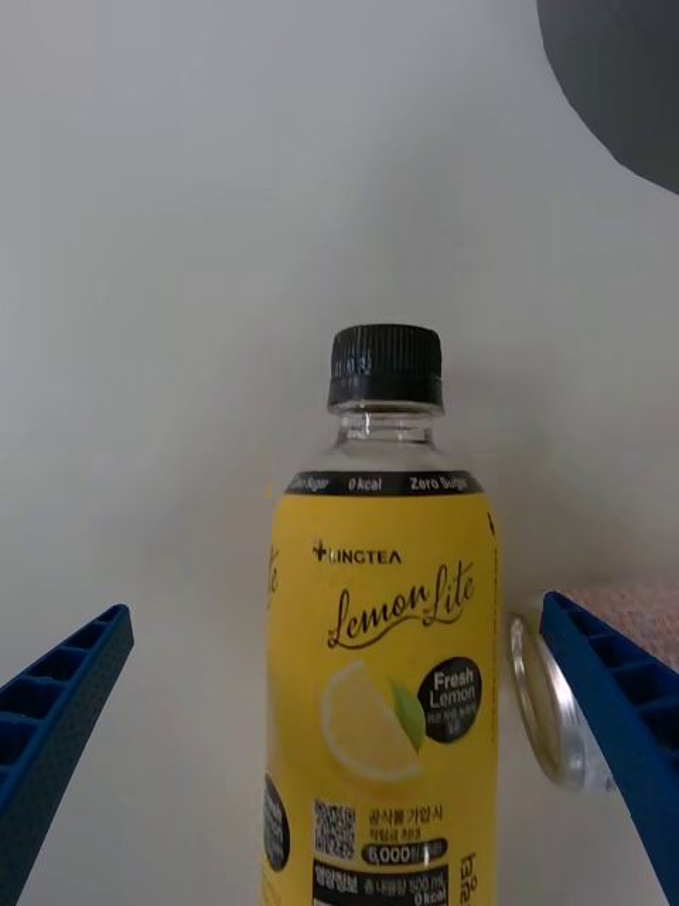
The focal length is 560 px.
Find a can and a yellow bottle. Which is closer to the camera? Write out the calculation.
Can: at (543, 708), depth ≈ 14.8 cm
Yellow bottle: at (379, 666), depth ≈ 12.3 cm
Compare the depths: 12.3 < 14.8
Closer to the camera: yellow bottle
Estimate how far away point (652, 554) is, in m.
0.182
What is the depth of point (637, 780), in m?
0.096
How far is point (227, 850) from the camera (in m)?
0.185
